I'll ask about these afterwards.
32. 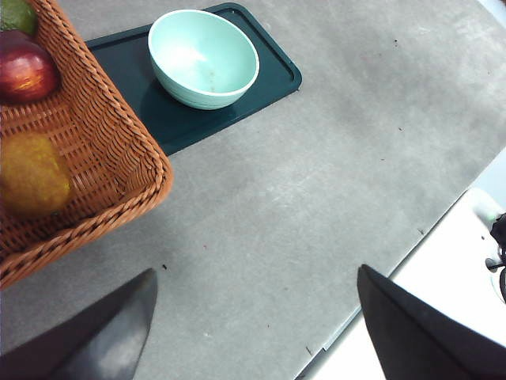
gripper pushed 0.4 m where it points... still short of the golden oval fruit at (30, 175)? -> no
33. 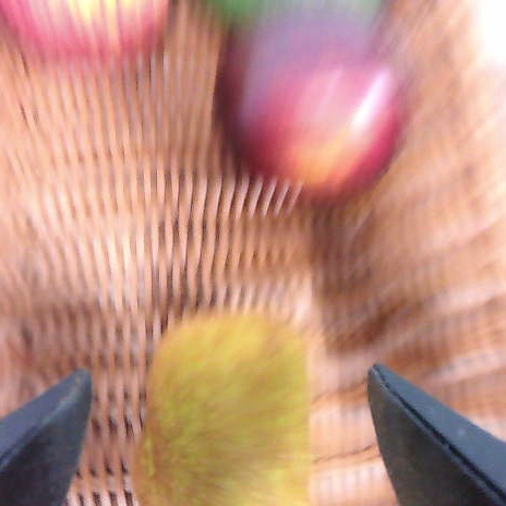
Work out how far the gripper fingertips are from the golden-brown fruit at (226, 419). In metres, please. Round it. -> 0.02 m from the fingertips.
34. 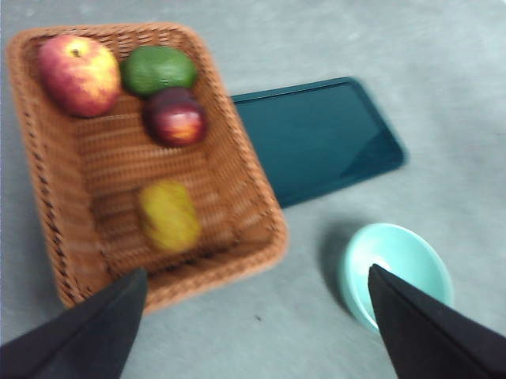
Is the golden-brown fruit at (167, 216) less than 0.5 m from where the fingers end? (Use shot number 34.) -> yes
